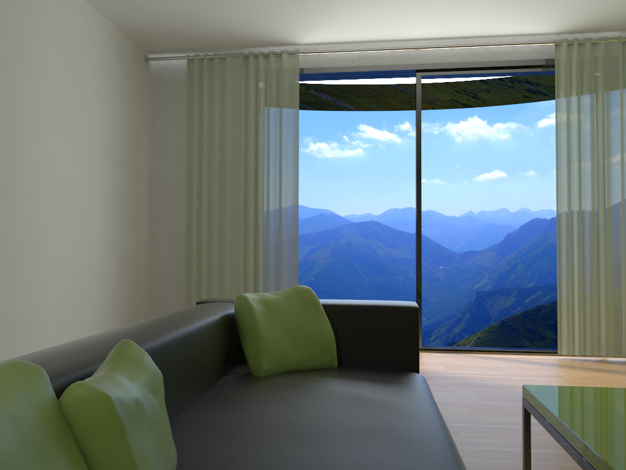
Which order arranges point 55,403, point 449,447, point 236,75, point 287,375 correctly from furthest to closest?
point 236,75 > point 287,375 > point 449,447 > point 55,403

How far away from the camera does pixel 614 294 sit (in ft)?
14.2

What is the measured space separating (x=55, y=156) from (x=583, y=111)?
4.01 metres

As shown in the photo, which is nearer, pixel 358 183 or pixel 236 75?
pixel 236 75

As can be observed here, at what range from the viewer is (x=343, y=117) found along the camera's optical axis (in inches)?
430

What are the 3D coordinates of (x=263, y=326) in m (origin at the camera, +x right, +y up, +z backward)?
(-0.19, -0.36, -2.12)

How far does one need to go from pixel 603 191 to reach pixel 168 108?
380 centimetres

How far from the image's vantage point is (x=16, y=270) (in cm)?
314

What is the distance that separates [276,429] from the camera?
1.47m

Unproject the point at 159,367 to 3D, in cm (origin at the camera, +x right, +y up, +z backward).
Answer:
(-41, -35, -145)

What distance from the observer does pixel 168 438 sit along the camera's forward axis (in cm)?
110

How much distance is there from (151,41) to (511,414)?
156 inches

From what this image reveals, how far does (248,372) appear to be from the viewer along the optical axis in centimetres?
213

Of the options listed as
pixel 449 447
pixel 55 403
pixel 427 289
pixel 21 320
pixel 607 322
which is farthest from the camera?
pixel 427 289

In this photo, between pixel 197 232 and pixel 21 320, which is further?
pixel 197 232

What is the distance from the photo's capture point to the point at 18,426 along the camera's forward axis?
68 centimetres

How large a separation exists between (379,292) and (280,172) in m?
6.55

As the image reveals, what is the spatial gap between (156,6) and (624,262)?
4.09 m

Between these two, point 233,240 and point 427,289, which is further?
point 427,289

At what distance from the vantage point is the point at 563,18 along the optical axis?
4127 millimetres

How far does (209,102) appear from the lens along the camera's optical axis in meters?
4.81

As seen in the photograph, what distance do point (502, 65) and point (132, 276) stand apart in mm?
3611

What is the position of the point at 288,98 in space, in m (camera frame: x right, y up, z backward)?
(-0.21, 1.18, -4.70)
